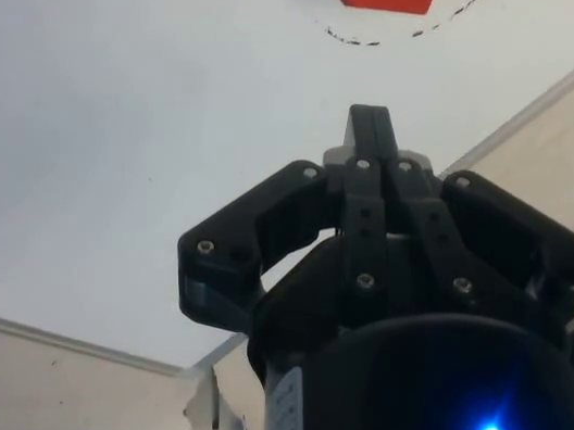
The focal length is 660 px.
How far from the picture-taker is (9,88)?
1.307ft

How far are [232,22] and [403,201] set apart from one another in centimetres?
26.3

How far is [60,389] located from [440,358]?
1.993 ft

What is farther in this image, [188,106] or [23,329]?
[23,329]

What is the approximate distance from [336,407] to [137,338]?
0.54 meters

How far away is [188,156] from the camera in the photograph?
1.544 feet

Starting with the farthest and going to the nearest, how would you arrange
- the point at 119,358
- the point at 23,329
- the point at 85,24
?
the point at 119,358 > the point at 23,329 > the point at 85,24

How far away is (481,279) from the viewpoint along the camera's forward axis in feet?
0.47

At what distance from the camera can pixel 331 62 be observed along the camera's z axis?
1.445ft

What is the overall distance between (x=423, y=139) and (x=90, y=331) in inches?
13.20

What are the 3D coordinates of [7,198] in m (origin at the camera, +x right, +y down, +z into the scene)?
(-0.193, -0.012, 0.459)

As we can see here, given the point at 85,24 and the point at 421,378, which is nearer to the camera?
the point at 421,378

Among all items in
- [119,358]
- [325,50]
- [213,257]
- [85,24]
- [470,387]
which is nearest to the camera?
[470,387]

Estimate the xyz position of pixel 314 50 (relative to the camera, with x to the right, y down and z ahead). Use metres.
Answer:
(0.018, -0.106, 0.430)

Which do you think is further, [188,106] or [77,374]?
[77,374]

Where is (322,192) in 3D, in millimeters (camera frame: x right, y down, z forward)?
(10, -6, 187)

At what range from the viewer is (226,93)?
438 millimetres

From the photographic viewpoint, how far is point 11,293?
1.741 feet

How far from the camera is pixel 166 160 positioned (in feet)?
1.54

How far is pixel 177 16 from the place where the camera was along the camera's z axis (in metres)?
0.39

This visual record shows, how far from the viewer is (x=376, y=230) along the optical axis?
15.6 cm

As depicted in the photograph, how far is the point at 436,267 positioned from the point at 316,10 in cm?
29.8
